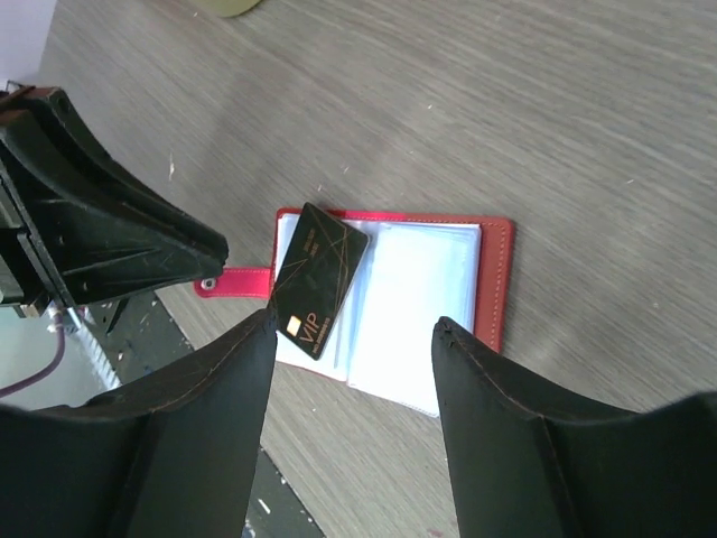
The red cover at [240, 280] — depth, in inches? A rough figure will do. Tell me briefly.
The red cover at [240, 280] sits 12 inches from the camera.
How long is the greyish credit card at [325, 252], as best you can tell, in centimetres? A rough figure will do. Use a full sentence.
The real-world length of the greyish credit card at [325, 252] comes to approximately 8 centimetres.
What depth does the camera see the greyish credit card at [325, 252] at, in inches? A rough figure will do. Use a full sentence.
The greyish credit card at [325, 252] has a depth from the camera of 10 inches.
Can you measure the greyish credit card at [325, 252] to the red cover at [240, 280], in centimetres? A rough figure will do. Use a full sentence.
In the real scene, the greyish credit card at [325, 252] and the red cover at [240, 280] are separated by 8 centimetres, point to point.
